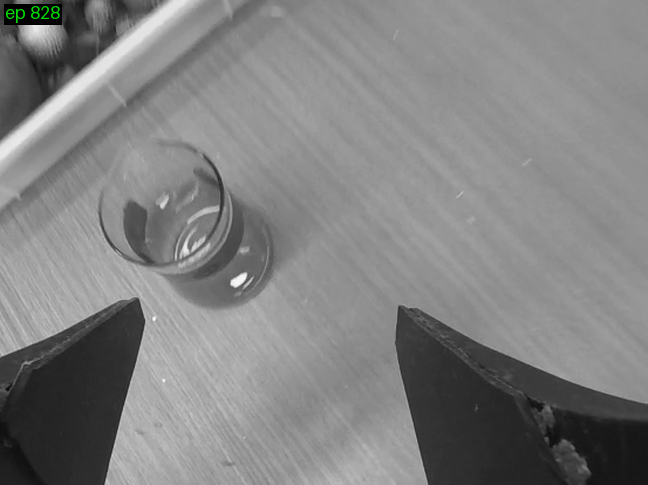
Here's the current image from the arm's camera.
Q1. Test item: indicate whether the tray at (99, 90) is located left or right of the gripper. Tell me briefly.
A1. I'm going with left.

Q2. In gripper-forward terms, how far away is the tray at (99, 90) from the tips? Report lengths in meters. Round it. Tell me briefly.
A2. 0.26 meters from the fingertips.

